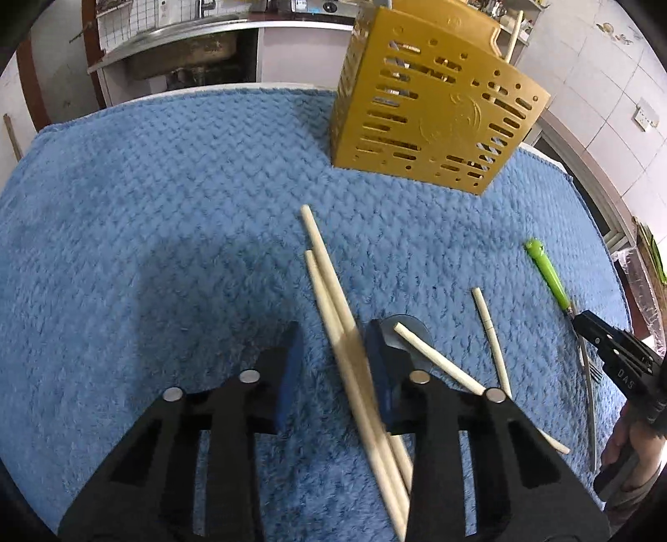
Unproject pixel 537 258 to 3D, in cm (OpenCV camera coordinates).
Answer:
(19.9, -0.7, 19.2)

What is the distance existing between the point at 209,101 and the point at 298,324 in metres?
0.260

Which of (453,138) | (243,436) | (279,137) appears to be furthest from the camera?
(279,137)

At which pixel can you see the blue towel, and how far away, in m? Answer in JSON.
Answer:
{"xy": [166, 217], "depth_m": 0.144}

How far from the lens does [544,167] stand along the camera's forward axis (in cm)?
33.1

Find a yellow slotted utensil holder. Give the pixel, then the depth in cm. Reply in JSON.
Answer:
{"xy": [433, 104], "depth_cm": 14.1}

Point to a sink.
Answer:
[183, 54]

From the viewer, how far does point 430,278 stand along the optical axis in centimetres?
16.1

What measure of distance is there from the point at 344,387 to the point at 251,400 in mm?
62

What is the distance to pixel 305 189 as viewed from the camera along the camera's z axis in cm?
17.6

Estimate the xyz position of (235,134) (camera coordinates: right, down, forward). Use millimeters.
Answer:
(-86, -116, 194)

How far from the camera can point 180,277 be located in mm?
129

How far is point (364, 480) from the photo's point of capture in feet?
0.317

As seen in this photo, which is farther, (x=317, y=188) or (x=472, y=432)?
(x=317, y=188)

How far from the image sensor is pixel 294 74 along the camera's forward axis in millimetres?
810

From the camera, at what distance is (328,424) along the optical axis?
0.109 meters

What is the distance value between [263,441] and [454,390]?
9.0 cm

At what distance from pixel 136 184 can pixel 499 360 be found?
0.295 m

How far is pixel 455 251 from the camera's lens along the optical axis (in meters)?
0.177

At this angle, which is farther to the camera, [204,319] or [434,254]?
[434,254]
